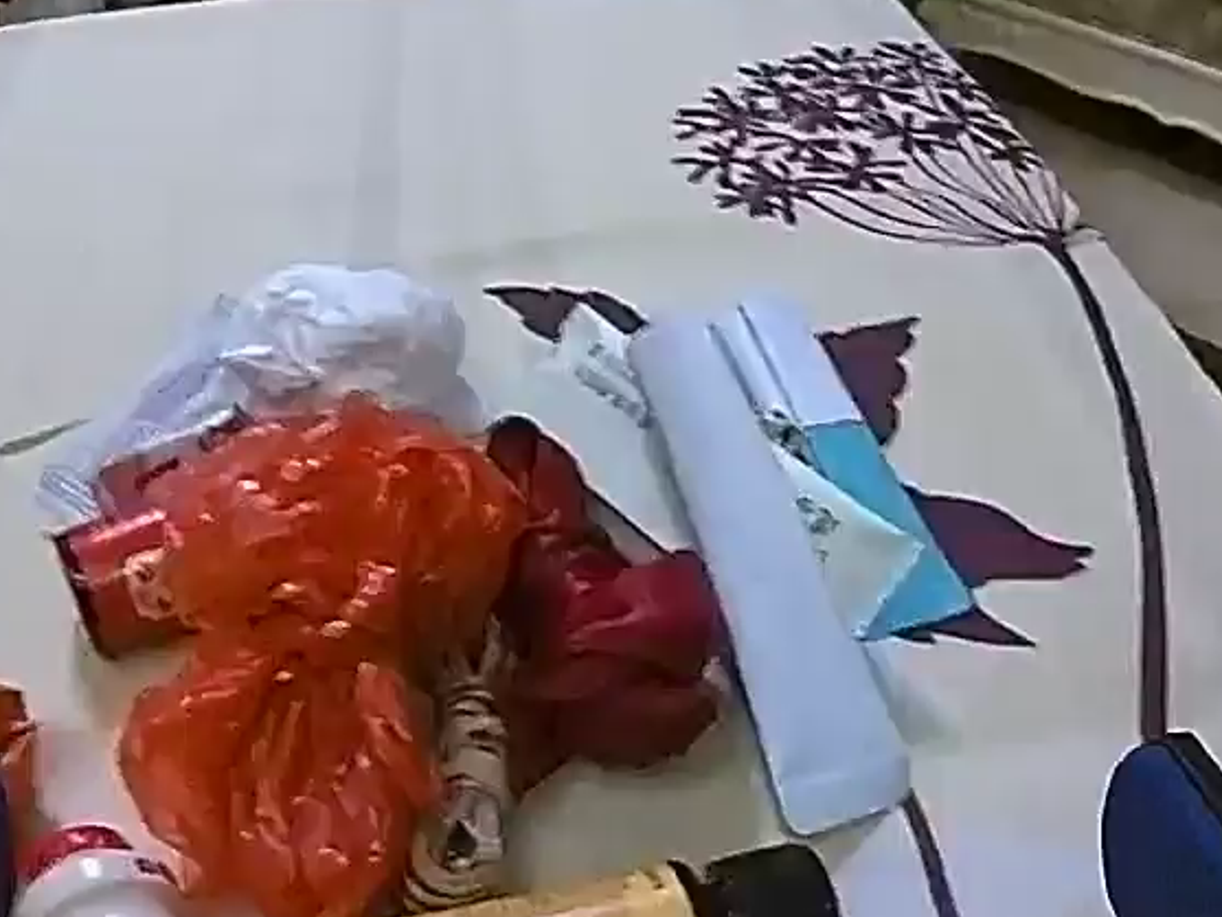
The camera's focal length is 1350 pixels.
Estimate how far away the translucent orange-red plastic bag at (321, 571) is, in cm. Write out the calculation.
Actual span ≈ 7.6 cm
Edges: (224, 887), (374, 401)
Apparent span = √((374 - 224)² + (887 - 401)²) = 509 px
Distance = focal length · actual span / apparent span = 1350 · 7.6 / 509 = 20.2 cm
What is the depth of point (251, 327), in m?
0.26
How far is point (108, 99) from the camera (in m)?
0.41
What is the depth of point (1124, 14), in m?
1.49
